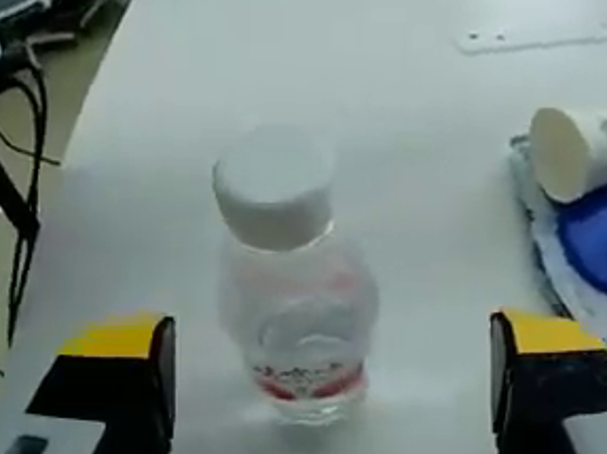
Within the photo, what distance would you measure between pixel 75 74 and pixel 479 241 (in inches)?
92.82

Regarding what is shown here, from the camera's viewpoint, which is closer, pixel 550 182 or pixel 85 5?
pixel 550 182

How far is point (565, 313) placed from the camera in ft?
0.810

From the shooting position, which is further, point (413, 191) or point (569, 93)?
point (569, 93)

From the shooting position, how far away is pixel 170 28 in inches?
22.36

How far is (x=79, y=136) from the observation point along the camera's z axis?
1.381 ft

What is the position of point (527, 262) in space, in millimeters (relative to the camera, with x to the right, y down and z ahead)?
(152, 30, 282)

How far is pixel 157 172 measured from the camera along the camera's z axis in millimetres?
377

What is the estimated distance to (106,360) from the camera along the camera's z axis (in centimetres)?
8.7

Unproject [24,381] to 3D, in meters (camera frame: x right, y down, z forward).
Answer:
(-0.188, 0.116, 0.253)

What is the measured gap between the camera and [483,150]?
0.355 meters

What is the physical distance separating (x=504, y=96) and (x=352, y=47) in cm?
18.7

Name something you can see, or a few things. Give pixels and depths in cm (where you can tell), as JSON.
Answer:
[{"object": "paper cup", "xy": [582, 150], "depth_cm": 25.6}, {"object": "white table", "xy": [339, 34], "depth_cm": 51.0}, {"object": "flat card", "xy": [546, 39], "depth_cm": 46.9}, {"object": "clear water bottle", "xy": [292, 288]}]

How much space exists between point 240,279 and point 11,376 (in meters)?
0.241

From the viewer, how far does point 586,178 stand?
0.261 metres

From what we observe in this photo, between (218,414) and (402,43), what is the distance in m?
0.434

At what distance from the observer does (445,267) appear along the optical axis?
29.1 cm

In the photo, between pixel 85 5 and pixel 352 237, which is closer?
pixel 352 237
